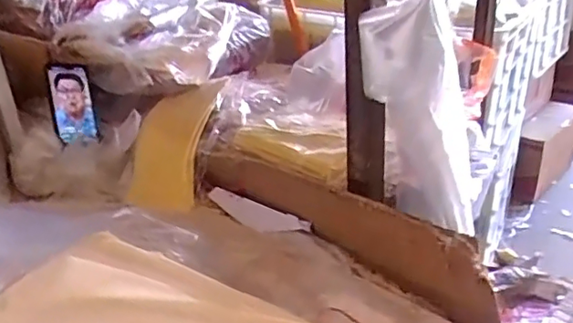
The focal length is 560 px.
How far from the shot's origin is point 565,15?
4.878ft

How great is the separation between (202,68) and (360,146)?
1.445 feet

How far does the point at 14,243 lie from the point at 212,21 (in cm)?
56.6

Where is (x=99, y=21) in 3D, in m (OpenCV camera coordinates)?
(-0.342, -0.257, 1.032)

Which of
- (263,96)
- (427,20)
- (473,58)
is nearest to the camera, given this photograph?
(427,20)

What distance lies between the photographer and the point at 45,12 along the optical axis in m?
1.166

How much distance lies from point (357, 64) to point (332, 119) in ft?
0.864

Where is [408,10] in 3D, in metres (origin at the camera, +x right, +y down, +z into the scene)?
(0.123, -0.152, 0.567)

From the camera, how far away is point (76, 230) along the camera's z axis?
75.8 cm

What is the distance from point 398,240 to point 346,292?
88 millimetres

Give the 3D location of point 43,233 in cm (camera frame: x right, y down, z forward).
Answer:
(-33.0, 9.7, 76.3)

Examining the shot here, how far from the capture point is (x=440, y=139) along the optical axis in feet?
1.856

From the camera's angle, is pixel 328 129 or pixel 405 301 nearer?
pixel 405 301

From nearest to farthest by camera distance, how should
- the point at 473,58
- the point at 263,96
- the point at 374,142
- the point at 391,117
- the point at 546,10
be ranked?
the point at 391,117 < the point at 374,142 < the point at 473,58 < the point at 263,96 < the point at 546,10

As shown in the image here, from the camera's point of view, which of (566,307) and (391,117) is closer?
(391,117)

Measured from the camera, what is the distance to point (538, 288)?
118.6 cm

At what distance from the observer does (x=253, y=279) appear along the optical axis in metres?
0.701

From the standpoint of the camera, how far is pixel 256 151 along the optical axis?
2.774 ft

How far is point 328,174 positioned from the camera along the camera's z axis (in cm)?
76.4

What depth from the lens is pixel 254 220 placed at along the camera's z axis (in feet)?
2.741

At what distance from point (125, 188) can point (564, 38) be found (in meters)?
1.262

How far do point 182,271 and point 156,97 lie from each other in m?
0.428

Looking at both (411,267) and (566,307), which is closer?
(411,267)
